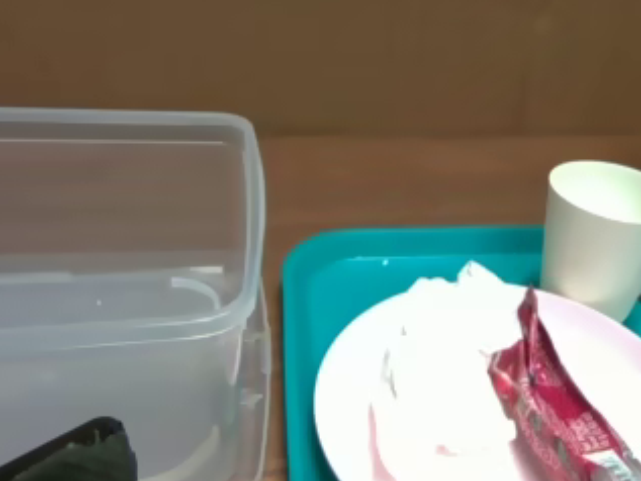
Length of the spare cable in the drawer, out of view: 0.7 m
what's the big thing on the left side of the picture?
It's a clear plastic container.
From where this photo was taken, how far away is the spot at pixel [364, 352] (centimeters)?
34.4 cm
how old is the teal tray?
Can't tell the tray's age from a photo.
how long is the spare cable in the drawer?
The spare cable is 0.7 m long.
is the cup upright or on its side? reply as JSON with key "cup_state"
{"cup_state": "upright"}
